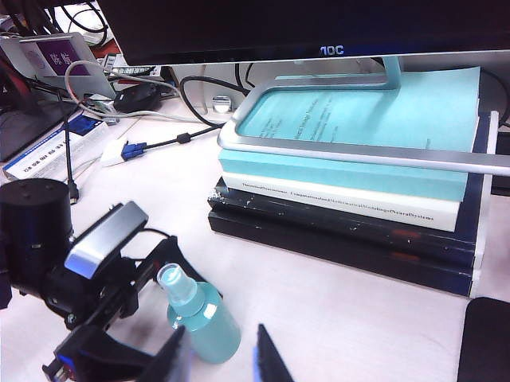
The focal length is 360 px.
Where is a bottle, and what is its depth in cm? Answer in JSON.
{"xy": [197, 308], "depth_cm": 30.4}
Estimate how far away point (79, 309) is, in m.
0.292
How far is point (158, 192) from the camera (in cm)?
55.3
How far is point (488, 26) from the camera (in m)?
0.271
